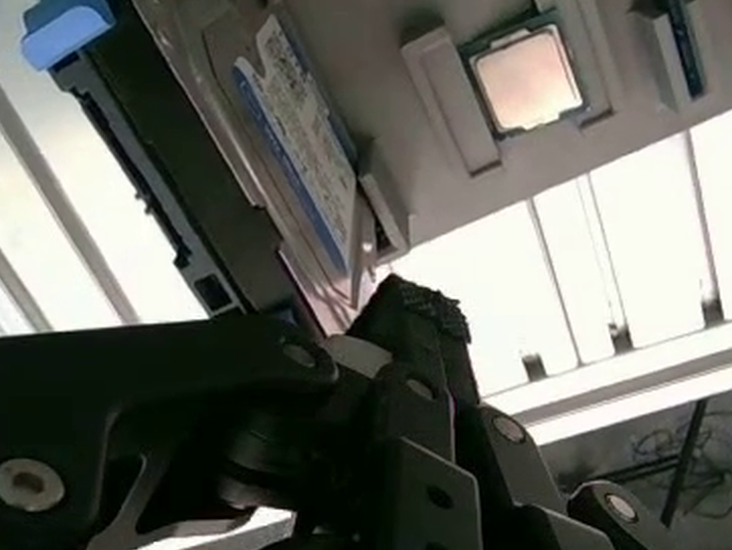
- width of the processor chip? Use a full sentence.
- Side to side, the width of the processor chip is about 3.1 cm.
